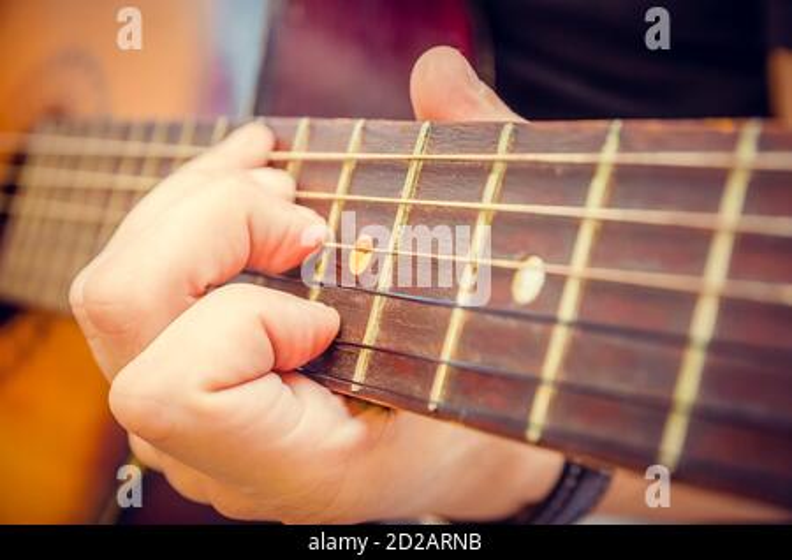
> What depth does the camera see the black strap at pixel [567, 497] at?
About 24.4 cm
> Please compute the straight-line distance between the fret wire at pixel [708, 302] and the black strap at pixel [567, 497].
About 9.5 cm
